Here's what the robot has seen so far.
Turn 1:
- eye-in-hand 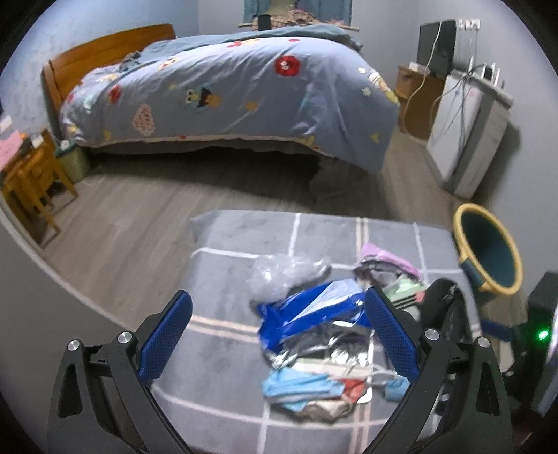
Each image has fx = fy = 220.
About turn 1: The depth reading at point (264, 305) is 26.1 centimeters.
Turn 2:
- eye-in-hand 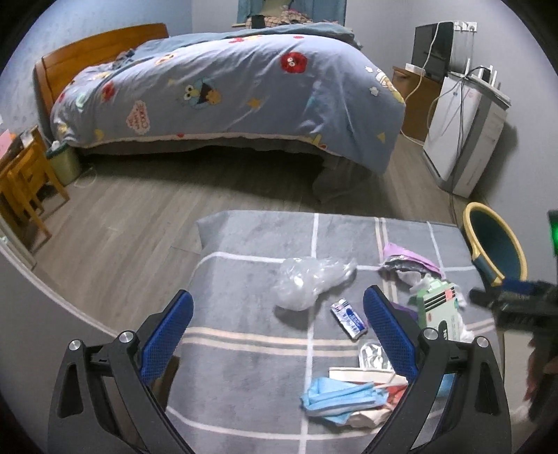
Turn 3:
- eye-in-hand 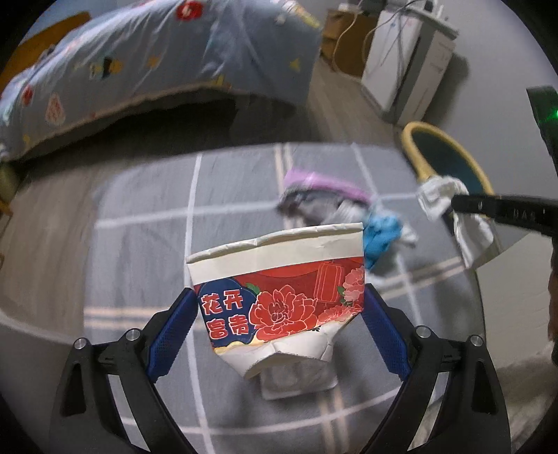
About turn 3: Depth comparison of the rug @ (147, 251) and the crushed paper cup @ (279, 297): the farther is the rug.
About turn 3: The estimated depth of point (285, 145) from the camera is 31.0 centimeters.
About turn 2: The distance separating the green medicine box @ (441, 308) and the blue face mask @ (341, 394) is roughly 16.7 centimeters.
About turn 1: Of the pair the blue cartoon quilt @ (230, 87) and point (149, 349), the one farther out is the blue cartoon quilt @ (230, 87).
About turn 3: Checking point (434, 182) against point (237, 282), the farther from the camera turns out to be point (434, 182).
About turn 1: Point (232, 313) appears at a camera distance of 28.1 centimeters.
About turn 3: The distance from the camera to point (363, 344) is 18.4 centimeters.
